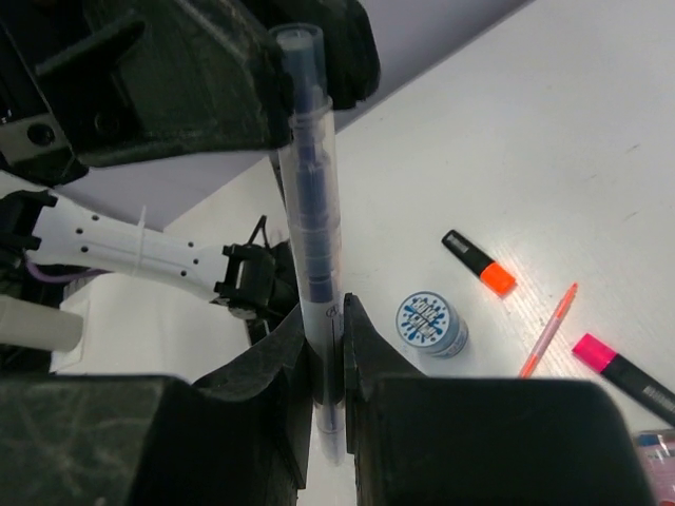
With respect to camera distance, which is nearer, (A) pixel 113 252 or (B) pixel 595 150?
(A) pixel 113 252

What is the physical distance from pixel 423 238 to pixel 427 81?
0.903ft

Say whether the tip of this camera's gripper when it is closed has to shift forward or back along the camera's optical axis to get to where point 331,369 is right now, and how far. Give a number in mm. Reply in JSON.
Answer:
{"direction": "back", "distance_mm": 33}

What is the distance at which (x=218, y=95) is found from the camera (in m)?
0.065

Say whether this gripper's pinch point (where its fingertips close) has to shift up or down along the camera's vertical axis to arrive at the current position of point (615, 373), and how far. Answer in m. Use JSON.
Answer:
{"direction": "down", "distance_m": 0.100}

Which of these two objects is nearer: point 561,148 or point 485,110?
point 561,148

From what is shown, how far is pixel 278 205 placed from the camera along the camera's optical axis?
0.706m

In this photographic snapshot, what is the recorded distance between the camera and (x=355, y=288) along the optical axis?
584 millimetres

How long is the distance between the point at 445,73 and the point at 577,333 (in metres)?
0.436

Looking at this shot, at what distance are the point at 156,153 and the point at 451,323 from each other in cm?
39.6

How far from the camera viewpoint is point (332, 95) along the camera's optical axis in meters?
0.066

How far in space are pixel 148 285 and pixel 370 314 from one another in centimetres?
78.9

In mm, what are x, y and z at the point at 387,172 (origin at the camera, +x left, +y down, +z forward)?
(-62, -118, 632)

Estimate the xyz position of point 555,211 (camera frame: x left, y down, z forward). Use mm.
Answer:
(-250, -46, 493)

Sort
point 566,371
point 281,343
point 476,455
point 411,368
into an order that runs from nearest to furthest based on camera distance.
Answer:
point 476,455 → point 411,368 → point 281,343 → point 566,371

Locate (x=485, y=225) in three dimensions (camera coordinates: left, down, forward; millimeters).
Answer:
(-177, -32, 527)

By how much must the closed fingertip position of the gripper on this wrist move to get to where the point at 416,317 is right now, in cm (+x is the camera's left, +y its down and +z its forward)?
(-8.2, 5.5, 30.4)

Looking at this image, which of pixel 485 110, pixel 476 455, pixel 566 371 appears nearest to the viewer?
pixel 476 455

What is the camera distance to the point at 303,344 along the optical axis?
108mm

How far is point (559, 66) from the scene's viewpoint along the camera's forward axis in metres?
0.561

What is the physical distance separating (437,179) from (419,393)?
571 millimetres

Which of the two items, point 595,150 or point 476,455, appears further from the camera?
point 595,150

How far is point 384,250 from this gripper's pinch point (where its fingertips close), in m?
0.439

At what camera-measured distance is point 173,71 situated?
7.4cm

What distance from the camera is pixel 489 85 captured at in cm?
60.2

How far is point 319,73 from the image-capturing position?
0.062 meters

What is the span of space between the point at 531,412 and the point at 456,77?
685mm
